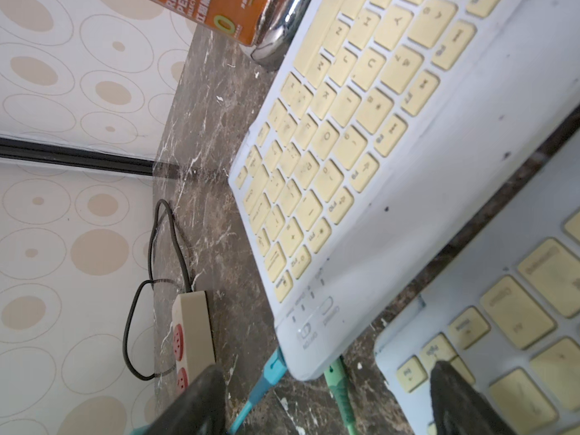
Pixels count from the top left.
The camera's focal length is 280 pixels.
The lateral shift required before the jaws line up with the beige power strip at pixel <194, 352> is 14 centimeters left.
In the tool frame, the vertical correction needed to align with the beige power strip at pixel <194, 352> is 17 centimeters down.
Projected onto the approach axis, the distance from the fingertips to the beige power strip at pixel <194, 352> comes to 14 centimeters.
